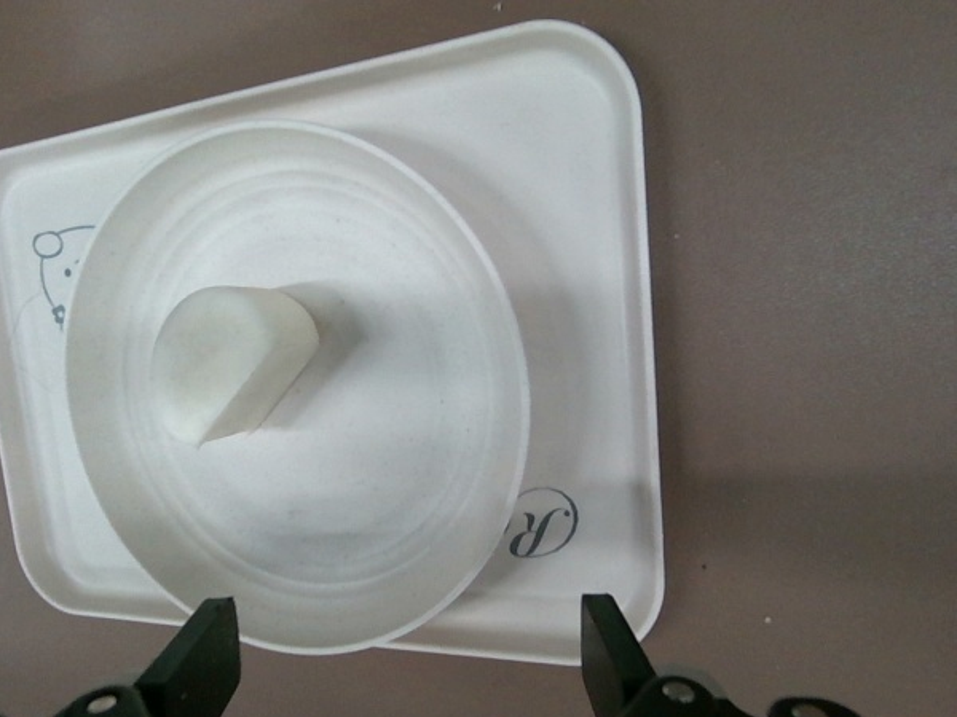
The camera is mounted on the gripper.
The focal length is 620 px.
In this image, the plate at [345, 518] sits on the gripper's left.
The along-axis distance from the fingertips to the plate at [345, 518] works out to eighty-eight millimetres.
